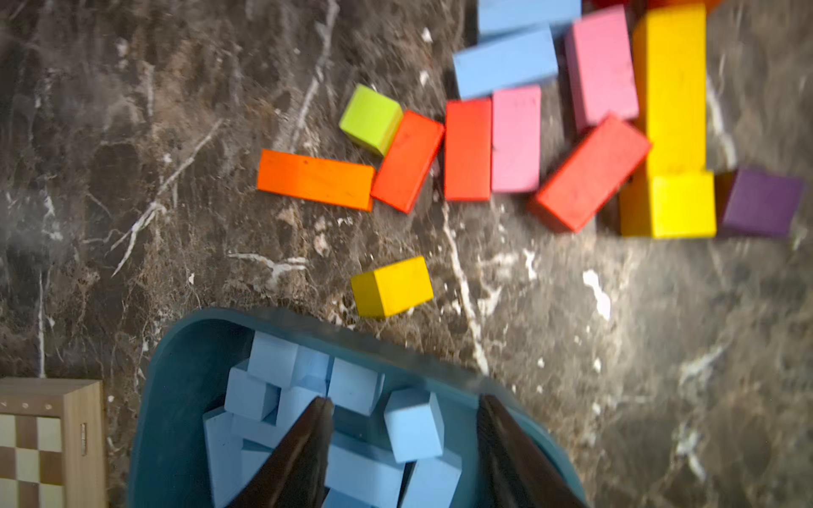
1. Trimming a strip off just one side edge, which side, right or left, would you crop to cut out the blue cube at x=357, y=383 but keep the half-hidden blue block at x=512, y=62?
left
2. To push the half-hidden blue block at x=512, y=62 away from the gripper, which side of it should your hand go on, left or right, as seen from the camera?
left
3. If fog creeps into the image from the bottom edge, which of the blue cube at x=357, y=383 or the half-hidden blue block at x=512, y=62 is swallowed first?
the blue cube
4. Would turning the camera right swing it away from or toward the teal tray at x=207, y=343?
away from
